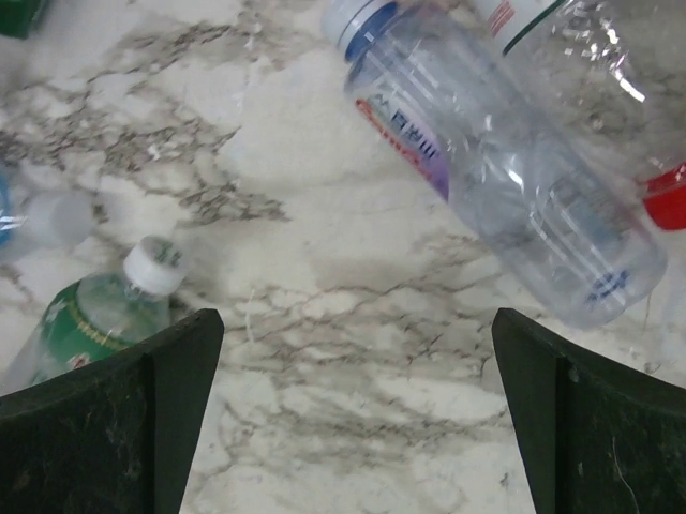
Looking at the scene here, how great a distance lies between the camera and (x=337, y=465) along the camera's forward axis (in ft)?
0.980

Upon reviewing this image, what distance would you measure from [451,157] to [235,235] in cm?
14.5

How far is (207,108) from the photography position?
0.880 feet

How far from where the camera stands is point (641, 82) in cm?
20.5

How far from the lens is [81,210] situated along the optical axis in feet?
0.920

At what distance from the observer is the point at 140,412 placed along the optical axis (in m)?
0.101

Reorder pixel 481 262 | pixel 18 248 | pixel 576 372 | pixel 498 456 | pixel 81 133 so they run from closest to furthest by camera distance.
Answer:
1. pixel 576 372
2. pixel 481 262
3. pixel 498 456
4. pixel 81 133
5. pixel 18 248

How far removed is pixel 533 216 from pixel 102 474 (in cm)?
19.6

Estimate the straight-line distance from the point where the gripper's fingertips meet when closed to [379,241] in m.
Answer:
0.113

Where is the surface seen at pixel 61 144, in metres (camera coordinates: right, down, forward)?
(-0.175, -0.070, 0.300)

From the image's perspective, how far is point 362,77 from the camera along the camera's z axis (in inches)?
7.62

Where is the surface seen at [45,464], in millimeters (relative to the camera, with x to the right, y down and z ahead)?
(-45, 32, 73)

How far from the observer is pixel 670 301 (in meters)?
0.222

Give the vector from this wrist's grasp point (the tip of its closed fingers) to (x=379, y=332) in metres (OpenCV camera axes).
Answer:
(0.018, 0.025, 0.121)

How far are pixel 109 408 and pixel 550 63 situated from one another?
22.5 centimetres

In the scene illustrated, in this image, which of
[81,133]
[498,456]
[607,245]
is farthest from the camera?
[81,133]

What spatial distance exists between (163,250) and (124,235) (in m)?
0.062

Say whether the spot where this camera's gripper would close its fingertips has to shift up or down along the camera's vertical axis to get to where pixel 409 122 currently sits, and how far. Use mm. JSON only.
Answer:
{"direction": "up", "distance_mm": 74}

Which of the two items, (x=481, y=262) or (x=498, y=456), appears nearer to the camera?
(x=481, y=262)

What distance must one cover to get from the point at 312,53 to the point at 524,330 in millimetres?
190

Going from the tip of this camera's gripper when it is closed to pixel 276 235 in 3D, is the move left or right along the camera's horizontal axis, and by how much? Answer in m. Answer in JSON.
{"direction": "left", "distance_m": 0.042}

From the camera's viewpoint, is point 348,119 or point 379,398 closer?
point 348,119

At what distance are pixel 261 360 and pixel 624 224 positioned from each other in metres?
0.218

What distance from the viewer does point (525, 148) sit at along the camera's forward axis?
204 mm

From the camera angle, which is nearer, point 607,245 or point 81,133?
point 607,245

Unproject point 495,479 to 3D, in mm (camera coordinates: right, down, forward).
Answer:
(92, 133, 270)

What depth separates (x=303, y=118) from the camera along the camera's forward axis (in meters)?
0.254
